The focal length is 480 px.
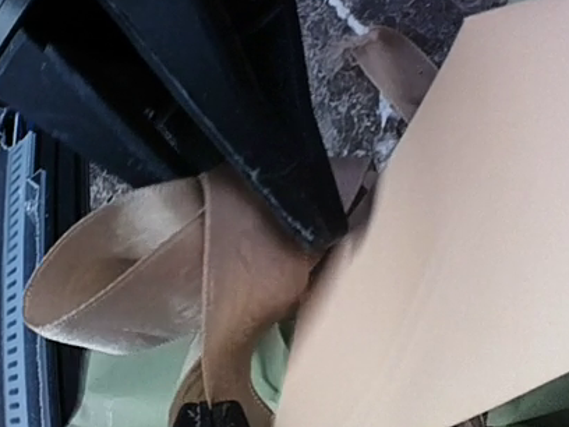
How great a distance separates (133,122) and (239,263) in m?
0.04

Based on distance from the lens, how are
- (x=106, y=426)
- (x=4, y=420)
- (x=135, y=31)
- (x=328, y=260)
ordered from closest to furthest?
(x=135, y=31)
(x=328, y=260)
(x=106, y=426)
(x=4, y=420)

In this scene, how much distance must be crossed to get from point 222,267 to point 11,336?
0.32 m

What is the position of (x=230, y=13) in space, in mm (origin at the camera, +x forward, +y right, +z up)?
(110, -12, 49)

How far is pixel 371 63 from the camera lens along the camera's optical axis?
205 mm

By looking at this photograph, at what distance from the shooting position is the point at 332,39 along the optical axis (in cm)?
22.1

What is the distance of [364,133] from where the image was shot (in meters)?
0.20

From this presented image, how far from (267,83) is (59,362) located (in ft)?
0.84

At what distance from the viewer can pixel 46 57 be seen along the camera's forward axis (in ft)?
0.28

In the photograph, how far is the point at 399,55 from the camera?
0.20 meters

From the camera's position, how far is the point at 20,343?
0.31 m

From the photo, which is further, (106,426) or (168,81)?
(106,426)

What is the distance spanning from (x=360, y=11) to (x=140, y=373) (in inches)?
7.44

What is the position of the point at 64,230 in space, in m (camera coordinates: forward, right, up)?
(0.311, -0.154, -0.014)

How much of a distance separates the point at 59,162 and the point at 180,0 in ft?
1.01

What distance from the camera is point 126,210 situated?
0.09 m

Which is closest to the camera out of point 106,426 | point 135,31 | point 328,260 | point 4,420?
point 135,31

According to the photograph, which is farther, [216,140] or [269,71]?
[269,71]

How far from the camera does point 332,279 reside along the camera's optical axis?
9.8 centimetres

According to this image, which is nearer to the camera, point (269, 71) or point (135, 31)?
point (135, 31)

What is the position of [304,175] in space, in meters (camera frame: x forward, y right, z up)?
(0.095, 0.004, 0.008)

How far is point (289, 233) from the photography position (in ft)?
0.32

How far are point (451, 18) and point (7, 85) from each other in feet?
0.57
